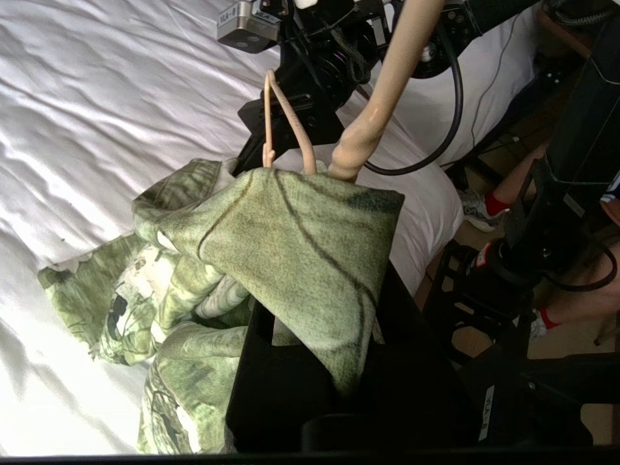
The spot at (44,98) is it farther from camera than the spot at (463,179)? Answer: no
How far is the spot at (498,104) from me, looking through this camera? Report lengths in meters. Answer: around 1.26 metres
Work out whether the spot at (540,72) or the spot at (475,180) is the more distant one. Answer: the spot at (475,180)
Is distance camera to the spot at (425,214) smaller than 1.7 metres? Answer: yes
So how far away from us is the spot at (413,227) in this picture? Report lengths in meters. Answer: around 0.67 metres
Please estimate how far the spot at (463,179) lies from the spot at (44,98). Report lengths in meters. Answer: around 1.59 metres
